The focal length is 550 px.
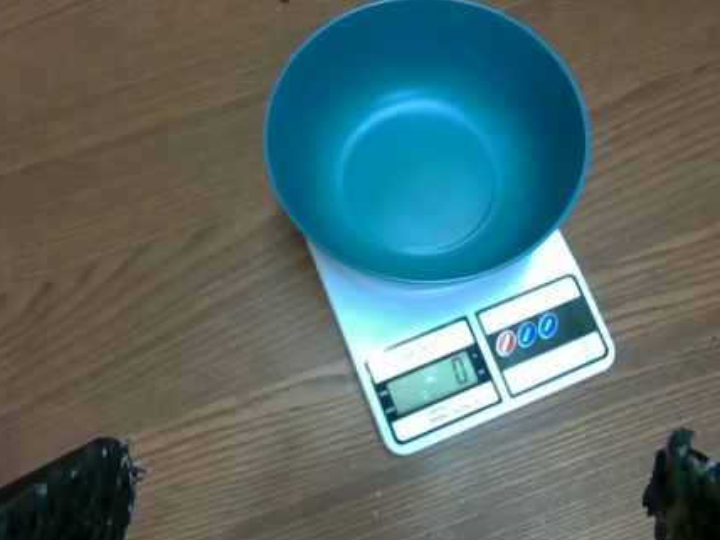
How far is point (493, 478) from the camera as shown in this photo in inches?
12.67

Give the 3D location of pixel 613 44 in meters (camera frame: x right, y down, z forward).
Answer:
(0.195, -0.174, 0.408)

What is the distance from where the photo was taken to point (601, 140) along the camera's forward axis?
1.259ft

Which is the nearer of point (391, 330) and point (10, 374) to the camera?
point (391, 330)

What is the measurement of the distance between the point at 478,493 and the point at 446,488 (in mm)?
19

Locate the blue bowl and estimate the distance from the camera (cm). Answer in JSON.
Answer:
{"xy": [424, 133], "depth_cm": 35.4}

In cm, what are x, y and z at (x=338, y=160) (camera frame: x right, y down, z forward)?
(-1.2, -6.9, 34.7)

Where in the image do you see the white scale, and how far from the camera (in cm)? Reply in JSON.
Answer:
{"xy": [446, 377], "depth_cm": 32.4}

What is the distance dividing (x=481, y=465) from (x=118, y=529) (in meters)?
0.267

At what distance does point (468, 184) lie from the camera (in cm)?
35.0

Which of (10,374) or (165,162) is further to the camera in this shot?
(165,162)

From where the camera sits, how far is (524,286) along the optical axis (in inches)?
13.10

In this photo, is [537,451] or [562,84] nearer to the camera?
[562,84]

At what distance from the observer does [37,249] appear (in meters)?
0.387

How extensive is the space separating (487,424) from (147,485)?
0.209 meters

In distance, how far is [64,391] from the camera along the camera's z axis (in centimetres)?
35.6

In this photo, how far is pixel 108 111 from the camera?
417mm

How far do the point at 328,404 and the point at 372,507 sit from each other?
6.6 centimetres

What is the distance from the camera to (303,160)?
0.321m
